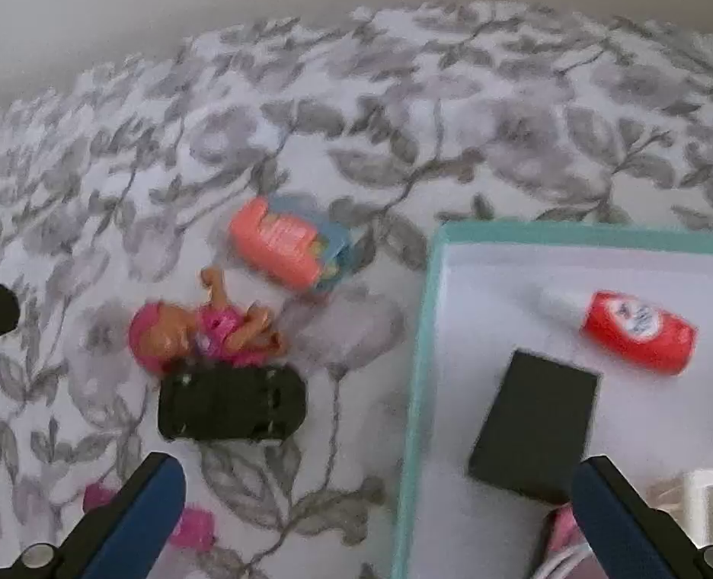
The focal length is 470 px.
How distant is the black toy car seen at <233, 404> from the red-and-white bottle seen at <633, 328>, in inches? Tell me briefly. roughly 6.9 in
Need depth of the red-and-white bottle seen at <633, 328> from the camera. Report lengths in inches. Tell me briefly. Roughly 6.8 in.
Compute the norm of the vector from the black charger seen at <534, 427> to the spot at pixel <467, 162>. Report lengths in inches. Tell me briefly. Somewhere around 6.6 in.
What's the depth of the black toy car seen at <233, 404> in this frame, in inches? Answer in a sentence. I'd say 7.8 in.
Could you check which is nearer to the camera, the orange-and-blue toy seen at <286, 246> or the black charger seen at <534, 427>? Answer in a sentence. That would be the black charger.
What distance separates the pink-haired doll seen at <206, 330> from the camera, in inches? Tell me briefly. Around 8.7 in.
